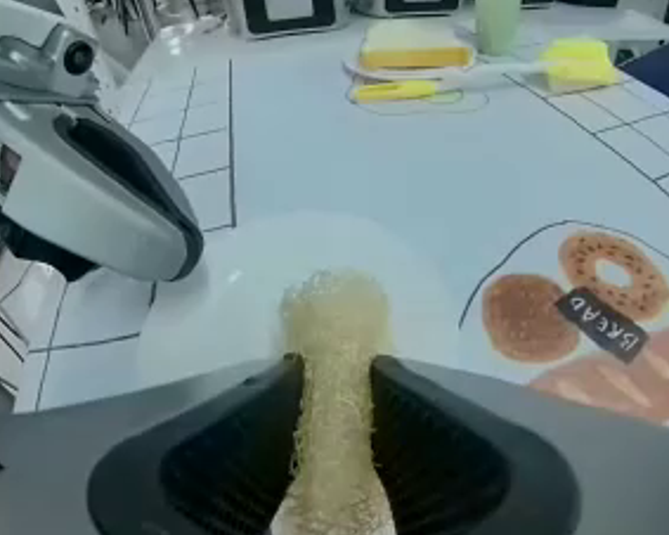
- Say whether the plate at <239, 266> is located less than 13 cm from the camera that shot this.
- no
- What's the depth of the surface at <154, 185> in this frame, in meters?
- The surface at <154, 185> sits about 0.151 m away.
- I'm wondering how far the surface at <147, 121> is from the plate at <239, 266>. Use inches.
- Around 10.4 in, point to point.
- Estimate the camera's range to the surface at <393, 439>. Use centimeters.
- Looks like 10.1 cm.
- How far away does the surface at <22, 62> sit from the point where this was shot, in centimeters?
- 10.9 cm.
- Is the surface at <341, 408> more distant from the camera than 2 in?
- yes
